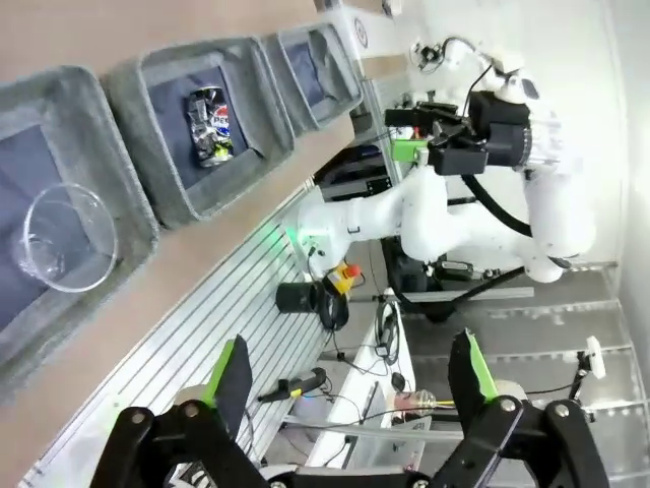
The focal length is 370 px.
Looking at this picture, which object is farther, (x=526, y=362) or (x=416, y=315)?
(x=416, y=315)

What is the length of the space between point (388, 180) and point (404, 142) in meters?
1.714

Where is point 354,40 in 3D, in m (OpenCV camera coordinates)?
(0.142, -1.061, 1.651)

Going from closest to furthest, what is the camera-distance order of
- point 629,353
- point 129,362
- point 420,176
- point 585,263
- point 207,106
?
point 207,106 < point 129,362 < point 420,176 < point 629,353 < point 585,263

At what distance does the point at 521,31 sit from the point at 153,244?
376.0 cm

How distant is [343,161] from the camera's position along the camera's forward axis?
254.3cm

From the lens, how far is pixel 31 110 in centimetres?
27.5

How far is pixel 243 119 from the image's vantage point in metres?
0.600

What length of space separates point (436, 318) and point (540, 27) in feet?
10.367

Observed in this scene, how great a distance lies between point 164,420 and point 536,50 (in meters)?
3.899

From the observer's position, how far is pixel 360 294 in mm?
1272

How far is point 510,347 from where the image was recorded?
2971mm

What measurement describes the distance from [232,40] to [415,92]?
2.546m

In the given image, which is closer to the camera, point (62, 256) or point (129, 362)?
point (62, 256)

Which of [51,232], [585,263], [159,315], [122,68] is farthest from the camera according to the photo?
[585,263]

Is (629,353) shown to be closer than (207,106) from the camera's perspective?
No

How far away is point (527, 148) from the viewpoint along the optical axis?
1.244 feet

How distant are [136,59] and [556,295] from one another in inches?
155.86

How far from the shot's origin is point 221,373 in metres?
0.115

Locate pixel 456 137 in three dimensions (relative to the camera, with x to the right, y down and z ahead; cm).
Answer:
(14.4, -12.5, 38.0)

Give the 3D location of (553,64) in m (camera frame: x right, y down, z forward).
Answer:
(2.178, -1.789, 2.751)

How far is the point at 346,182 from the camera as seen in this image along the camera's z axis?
7.296 feet

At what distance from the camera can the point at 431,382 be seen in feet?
10.162
